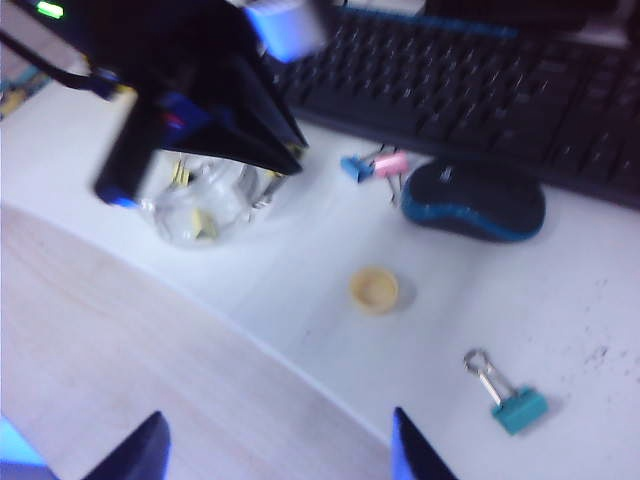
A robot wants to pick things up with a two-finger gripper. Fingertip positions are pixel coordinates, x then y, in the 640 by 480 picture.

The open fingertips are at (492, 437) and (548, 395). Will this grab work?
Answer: Yes

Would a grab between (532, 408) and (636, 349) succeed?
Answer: No

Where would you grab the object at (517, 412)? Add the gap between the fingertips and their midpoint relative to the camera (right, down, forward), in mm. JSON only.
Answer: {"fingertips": [[462, 442], [571, 383]], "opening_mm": 70, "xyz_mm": [107, 97, 254]}

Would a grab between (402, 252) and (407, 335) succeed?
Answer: No

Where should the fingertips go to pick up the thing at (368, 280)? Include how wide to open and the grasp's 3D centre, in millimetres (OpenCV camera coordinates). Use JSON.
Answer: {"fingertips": [[336, 300], [413, 284]], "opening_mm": 54, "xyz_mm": [34, 38, 313]}

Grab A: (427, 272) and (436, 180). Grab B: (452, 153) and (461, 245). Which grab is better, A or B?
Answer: B

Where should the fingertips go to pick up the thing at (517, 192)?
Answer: [[464, 243], [467, 155]]

